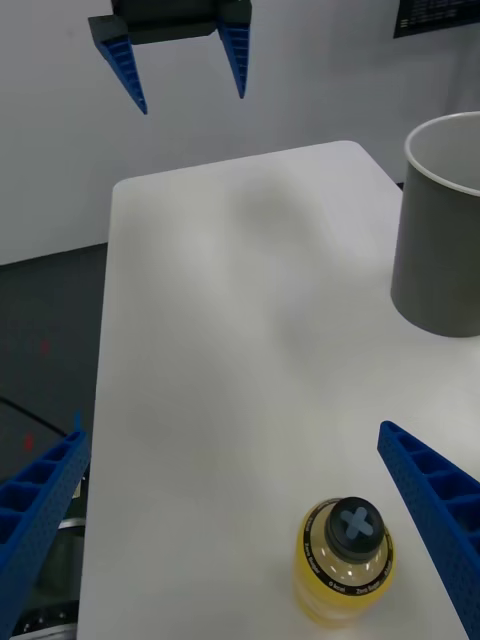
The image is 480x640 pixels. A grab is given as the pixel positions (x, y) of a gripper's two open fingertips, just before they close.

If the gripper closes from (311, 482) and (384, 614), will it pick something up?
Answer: Yes

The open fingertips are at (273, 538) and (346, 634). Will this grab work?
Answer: No

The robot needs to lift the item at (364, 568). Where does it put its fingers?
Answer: [[290, 515], [408, 581]]

